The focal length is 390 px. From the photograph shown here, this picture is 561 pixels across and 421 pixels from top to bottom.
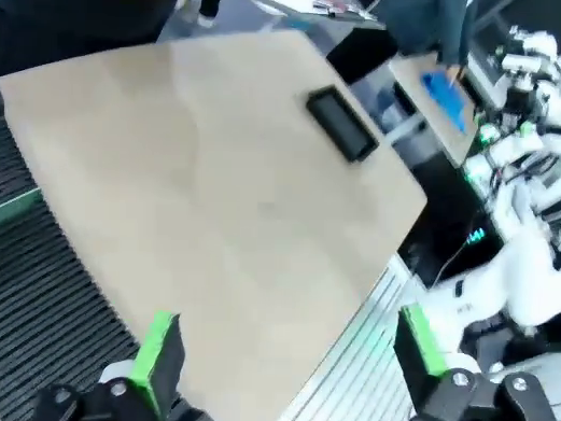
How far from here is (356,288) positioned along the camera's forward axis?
0.68 metres

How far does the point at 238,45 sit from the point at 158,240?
1.682ft

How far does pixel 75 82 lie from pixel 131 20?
0.16 meters

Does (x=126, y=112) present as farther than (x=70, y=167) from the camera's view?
Yes

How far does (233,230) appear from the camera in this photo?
1.863 feet

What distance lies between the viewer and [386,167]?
0.95 meters

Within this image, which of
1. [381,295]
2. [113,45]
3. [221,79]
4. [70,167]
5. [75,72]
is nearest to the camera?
[70,167]

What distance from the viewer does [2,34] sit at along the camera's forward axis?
0.49 metres

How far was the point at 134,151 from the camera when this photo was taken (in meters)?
0.52

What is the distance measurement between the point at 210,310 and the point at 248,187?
22.2cm

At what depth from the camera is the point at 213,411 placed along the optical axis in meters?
0.42

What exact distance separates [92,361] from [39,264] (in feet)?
0.38

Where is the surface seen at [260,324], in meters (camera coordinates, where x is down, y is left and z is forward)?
(0.157, 0.029, 0.520)

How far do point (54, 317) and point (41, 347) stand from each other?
0.115 feet

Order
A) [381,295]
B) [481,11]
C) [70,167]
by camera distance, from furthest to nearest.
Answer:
1. [481,11]
2. [381,295]
3. [70,167]

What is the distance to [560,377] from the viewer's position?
2.32m

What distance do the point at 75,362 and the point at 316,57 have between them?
3.028 feet

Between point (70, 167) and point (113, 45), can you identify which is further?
point (113, 45)

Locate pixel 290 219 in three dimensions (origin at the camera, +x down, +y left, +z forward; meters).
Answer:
(0.014, -0.016, 0.655)

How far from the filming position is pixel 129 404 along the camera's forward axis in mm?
89

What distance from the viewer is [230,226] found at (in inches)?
22.39

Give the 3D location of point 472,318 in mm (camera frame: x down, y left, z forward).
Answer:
(259, -458, 833)
